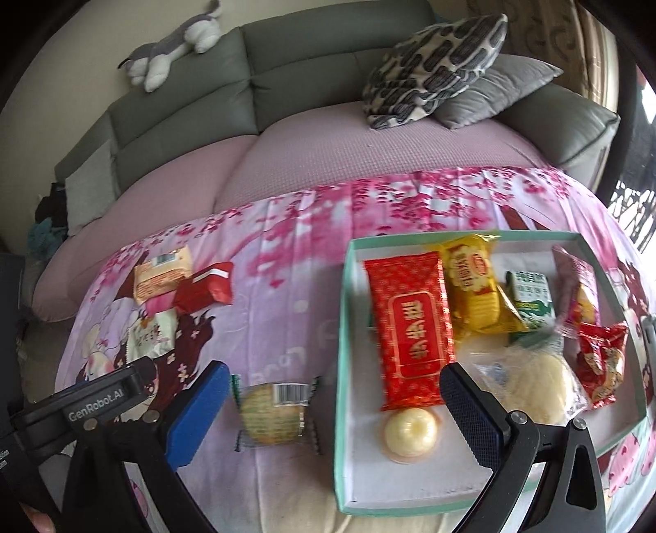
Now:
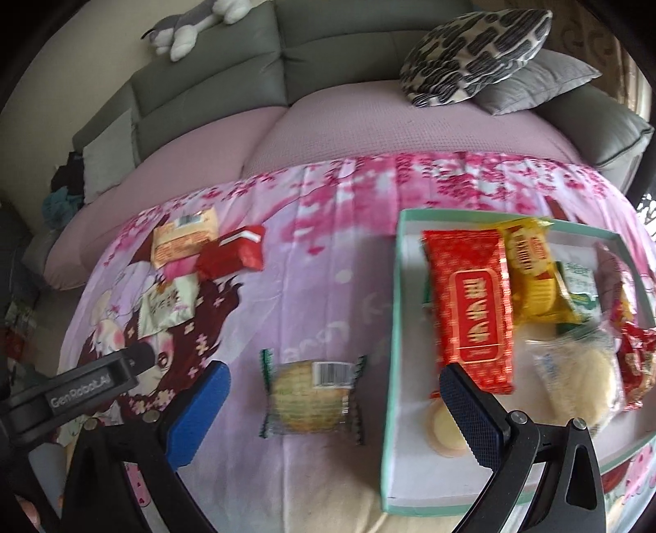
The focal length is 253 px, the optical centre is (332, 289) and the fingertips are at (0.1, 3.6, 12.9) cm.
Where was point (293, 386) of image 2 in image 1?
[258, 406]
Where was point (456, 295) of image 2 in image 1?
[395, 318]
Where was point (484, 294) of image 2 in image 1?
[421, 315]
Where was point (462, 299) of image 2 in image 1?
[401, 321]
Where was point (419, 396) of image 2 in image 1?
[370, 410]
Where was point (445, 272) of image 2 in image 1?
[384, 297]
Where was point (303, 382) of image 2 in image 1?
[266, 402]
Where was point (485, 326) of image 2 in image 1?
[424, 344]
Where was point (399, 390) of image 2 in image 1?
[350, 406]
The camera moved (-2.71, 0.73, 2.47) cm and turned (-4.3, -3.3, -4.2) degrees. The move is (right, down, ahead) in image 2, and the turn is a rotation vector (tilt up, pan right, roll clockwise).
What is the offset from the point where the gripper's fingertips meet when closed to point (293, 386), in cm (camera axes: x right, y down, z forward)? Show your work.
Match in image 1: (258, 406)
Lens distortion: too large to triangulate
Estimated depth ≈ 15.8 cm
Right of the camera ≈ -2.6 cm
Down from the camera ≈ 6.5 cm
From the fingertips = (right, down, depth) - fingertips = (-2.6, 6.5, 15.8) - (0.1, 3.6, 12.9) = (-2.7, 2.9, 2.9) cm
Would the fingertips close on that exact spot? no
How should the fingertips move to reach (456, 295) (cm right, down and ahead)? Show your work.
Match in image 1: (395, 318)
Lens distortion: too large to triangulate
Estimated depth ≈ 15.1 cm
Right of the camera ≈ 8.1 cm
Down from the camera ≈ 0.4 cm
From the fingertips = (right, down, depth) - fingertips = (8.1, 0.4, 15.1) - (0.1, 3.6, 12.9) = (8.0, -3.2, 2.2) cm
Would the fingertips close on that exact spot? no
